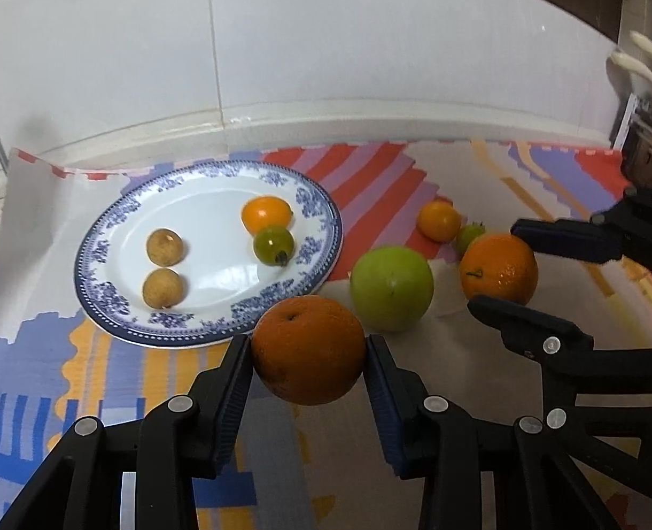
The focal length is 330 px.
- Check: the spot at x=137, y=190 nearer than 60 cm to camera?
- yes
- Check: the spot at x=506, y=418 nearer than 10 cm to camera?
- no
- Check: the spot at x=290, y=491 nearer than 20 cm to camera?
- yes
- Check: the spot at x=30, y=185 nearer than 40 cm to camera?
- yes
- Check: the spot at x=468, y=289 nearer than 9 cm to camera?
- no
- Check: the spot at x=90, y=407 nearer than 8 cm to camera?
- no
